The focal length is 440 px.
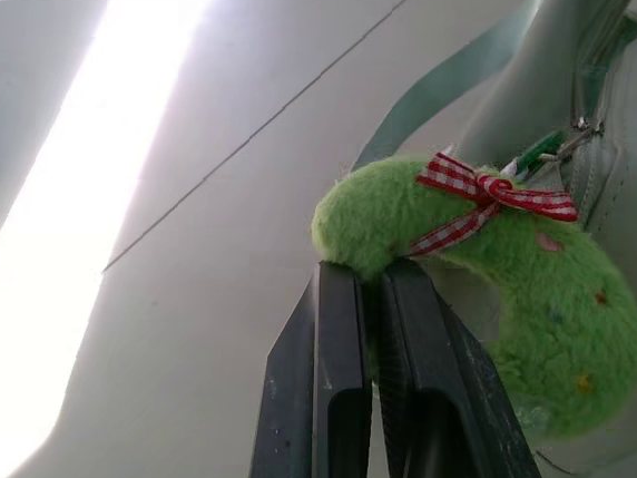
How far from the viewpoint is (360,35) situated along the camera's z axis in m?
0.446

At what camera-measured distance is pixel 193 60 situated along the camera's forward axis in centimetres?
43.0

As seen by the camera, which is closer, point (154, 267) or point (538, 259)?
point (538, 259)

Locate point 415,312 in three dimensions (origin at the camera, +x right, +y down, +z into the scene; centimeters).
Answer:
(1.6, 1.2, 7.4)

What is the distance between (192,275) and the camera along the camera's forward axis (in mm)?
289

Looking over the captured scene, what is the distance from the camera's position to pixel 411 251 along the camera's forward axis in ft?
0.296

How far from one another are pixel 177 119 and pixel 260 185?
110mm

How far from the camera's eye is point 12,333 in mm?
268

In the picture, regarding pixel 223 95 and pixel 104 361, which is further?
pixel 223 95

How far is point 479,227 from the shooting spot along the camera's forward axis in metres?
0.092

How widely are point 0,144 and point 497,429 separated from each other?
1.436ft

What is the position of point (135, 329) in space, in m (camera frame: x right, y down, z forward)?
(-0.111, 0.055, 0.267)

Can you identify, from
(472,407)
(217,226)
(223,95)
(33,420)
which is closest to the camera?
(472,407)

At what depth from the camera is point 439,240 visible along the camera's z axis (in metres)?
0.091

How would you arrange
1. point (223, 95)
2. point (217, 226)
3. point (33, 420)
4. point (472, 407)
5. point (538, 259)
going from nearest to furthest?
point (472, 407), point (538, 259), point (33, 420), point (217, 226), point (223, 95)

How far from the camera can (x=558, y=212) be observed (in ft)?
0.296

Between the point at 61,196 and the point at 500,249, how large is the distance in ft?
1.103

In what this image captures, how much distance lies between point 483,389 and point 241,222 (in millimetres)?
263

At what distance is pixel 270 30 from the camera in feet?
1.499

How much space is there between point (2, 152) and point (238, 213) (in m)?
0.216

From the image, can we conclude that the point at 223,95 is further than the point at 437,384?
Yes

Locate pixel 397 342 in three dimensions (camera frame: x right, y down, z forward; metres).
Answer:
(0.012, 0.016, 0.071)
